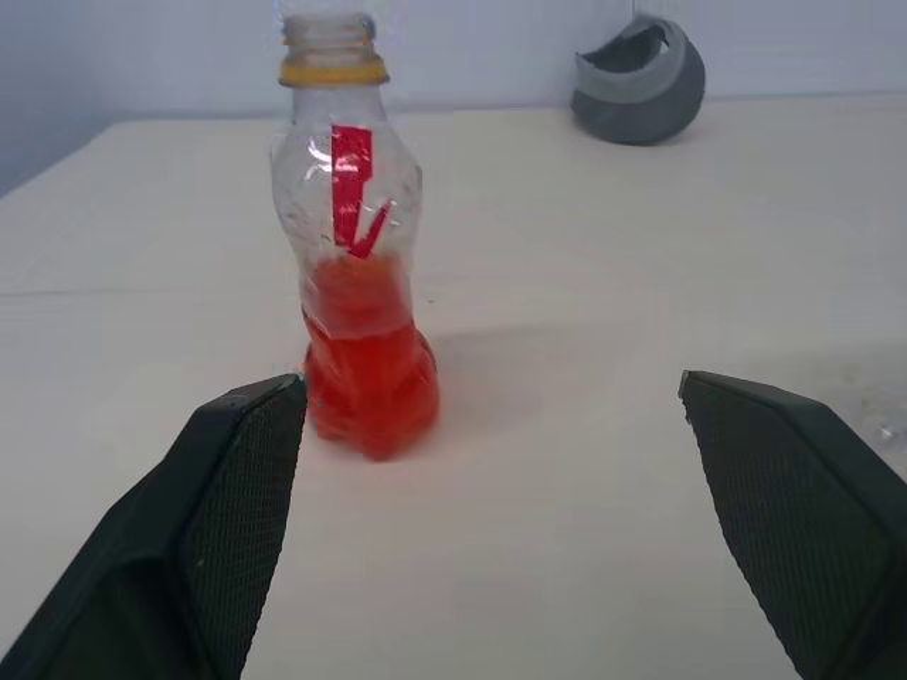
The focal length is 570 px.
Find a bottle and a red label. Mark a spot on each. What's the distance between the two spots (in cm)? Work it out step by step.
Bottle: at (347, 180), depth ≈ 16.4 cm
Red label: at (350, 142), depth ≈ 16.3 cm
Difference in the image plane ≈ 1.1 cm
Depth difference = 16.4 − 16.3 = 0.1 cm
Distance = √(difference in the image plane² + depth difference²) = √(1.1² + 0.1²) = 1.1 cm
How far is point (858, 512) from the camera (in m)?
0.061
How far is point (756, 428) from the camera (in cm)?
8.1
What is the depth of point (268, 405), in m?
0.084
